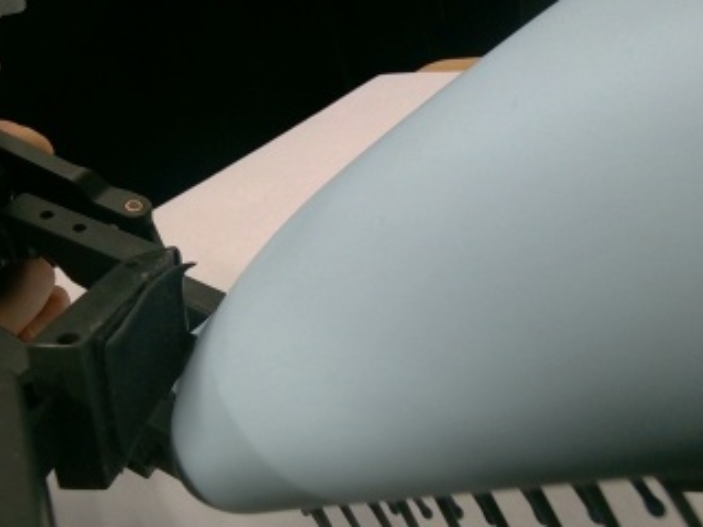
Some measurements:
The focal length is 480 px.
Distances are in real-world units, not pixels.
> I'm wondering how far point <185, 157> is from point <269, 97>.
roughly 0.278 meters
> Tell me the distance between point <104, 451> and point <308, 82>.
They're about 1.321 meters apart.
> Tell me the distance from the camera to point <108, 332>.
Looks like 0.077 meters.
> Work out whether point <185, 157> or point <23, 453> is the more distant one.
Point <185, 157> sits farther back.
> Does the camera see point <288, 176> at a greater distance than point <104, 451>? True or false?
true
